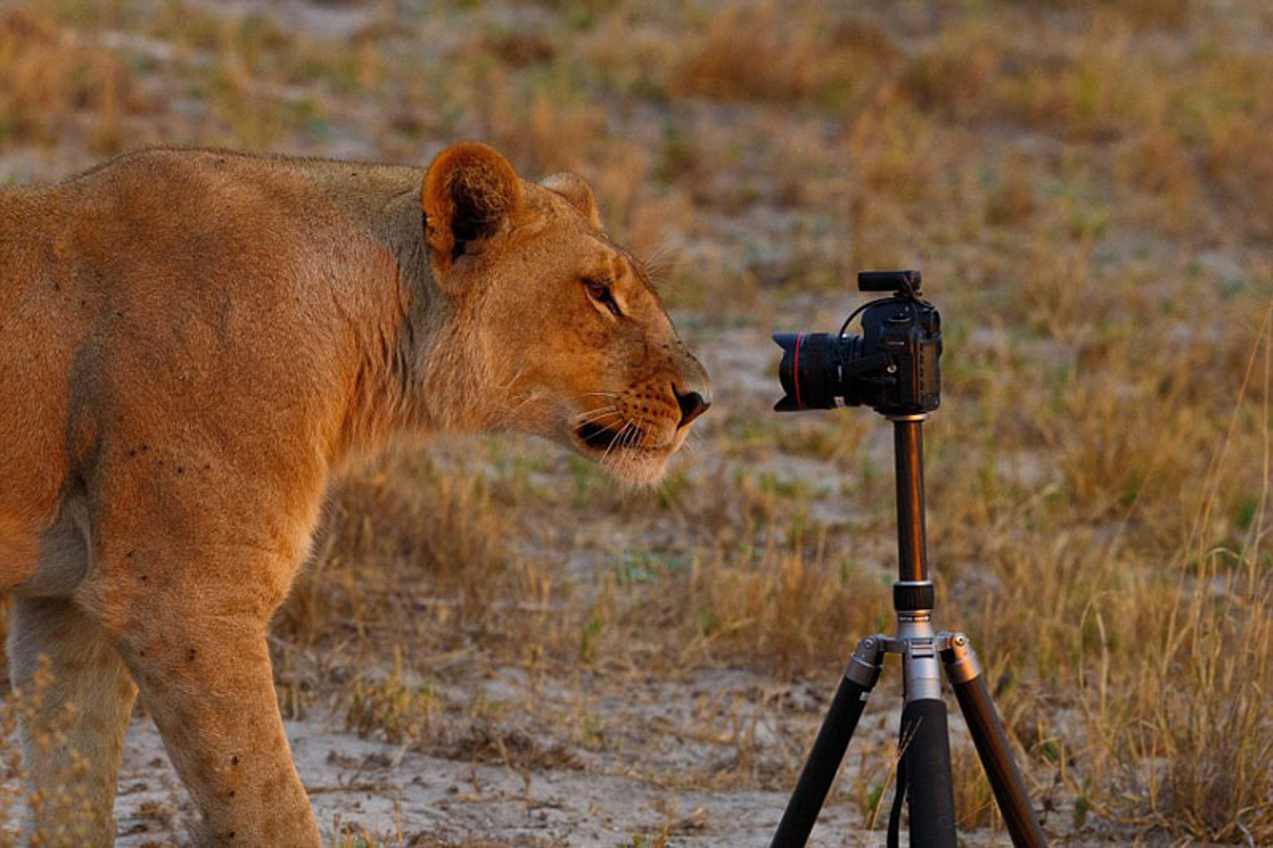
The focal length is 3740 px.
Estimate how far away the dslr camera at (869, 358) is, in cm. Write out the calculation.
Edge pixels: (772, 337), (942, 337)
Real size ≈ 30.1 cm
Apparent size = 942 − 772 = 170 px
Distance from the camera = focal length × real size / apparent size = 3740 × 30.1 / 170 = 662.2 cm
